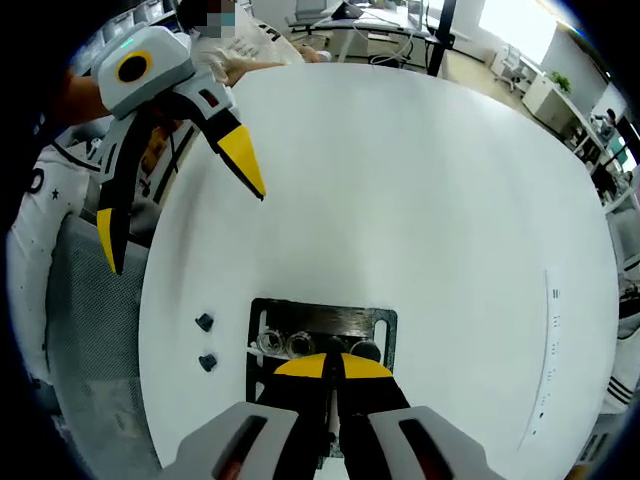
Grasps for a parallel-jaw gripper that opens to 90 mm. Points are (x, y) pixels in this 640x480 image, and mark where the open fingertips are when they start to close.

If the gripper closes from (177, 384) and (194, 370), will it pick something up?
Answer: No

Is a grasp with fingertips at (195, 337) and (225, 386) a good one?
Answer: Yes

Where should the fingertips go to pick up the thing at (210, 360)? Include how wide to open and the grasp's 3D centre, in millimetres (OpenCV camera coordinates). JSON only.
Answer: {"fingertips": [[200, 367], [221, 354]], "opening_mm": 35, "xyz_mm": [-126, 113, 178]}

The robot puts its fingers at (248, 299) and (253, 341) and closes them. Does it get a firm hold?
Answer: No

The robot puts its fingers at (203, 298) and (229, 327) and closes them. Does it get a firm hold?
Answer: No

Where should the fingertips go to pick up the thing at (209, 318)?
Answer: [[206, 304], [209, 342]]

